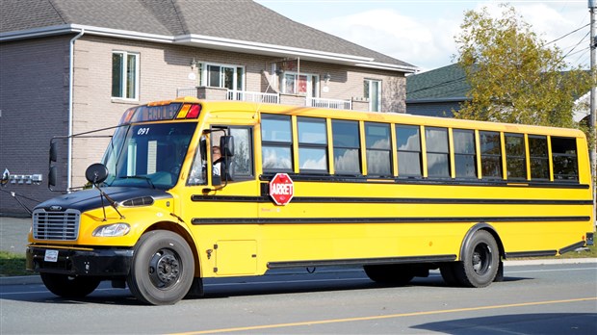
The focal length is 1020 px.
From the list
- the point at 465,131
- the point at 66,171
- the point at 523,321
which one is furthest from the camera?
the point at 66,171

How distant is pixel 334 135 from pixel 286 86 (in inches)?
936

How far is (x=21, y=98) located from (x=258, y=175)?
2234 cm

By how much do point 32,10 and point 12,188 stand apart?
6.15 m

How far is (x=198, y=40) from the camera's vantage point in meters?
35.0

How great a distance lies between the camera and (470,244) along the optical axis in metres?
17.5

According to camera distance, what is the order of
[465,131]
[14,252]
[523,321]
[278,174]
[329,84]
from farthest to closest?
[329,84] > [14,252] > [465,131] > [278,174] > [523,321]

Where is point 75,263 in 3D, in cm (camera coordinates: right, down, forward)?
(-282, 121, 1295)

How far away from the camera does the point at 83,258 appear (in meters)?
12.9

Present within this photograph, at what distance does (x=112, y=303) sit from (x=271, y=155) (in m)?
3.14

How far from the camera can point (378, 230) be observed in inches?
635

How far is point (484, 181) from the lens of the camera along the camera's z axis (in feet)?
59.1

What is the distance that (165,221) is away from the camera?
1342cm

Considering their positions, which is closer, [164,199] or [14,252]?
[164,199]

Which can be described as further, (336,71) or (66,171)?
(336,71)

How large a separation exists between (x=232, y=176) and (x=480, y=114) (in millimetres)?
22949

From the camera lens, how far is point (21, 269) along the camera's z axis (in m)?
17.5

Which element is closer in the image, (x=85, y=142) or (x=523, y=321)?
(x=523, y=321)

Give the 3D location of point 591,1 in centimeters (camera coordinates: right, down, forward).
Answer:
(992, -562, 3462)

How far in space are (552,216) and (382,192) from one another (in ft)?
14.6

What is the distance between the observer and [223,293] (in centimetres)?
1563

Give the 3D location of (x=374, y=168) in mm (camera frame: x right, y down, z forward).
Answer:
(1199, 23, 16234)

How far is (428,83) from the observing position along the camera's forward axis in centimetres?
5384
